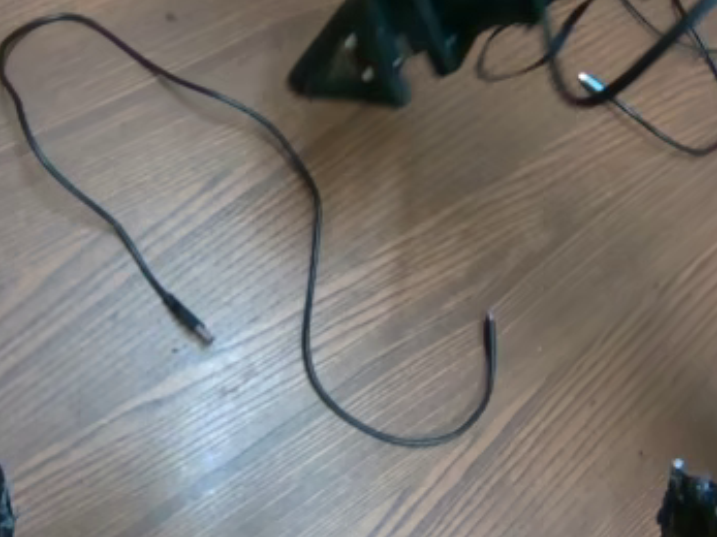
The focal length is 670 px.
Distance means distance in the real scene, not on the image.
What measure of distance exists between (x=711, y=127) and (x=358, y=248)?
0.411m

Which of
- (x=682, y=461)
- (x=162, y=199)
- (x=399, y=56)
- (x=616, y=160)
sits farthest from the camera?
(x=616, y=160)

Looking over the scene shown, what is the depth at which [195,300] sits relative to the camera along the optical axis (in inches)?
19.73

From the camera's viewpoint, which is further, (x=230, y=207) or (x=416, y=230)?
(x=416, y=230)

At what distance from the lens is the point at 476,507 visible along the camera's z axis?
509 mm

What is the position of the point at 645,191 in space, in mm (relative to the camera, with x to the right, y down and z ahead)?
(274, -74, 644)

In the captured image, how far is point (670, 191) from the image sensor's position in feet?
2.139

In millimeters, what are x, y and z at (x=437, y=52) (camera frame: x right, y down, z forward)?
(45, -126, 391)

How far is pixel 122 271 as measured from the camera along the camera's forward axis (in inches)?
19.43

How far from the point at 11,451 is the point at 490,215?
41.2cm

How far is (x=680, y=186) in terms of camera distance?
657 mm

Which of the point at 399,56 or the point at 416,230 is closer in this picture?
the point at 399,56

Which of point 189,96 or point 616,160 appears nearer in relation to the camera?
point 189,96

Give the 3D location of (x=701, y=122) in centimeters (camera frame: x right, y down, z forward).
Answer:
(35.1, -14.9, 69.0)

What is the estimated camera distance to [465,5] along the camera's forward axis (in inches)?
15.13

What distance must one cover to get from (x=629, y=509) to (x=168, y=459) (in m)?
0.363

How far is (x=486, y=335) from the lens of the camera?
0.555 meters

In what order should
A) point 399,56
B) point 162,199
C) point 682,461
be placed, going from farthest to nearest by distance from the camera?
point 682,461, point 162,199, point 399,56

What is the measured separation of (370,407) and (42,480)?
232 mm

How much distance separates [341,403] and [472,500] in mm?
123

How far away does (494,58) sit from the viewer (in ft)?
2.118

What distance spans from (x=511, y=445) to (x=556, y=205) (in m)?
0.220

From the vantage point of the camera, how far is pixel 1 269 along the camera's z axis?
47.1 cm
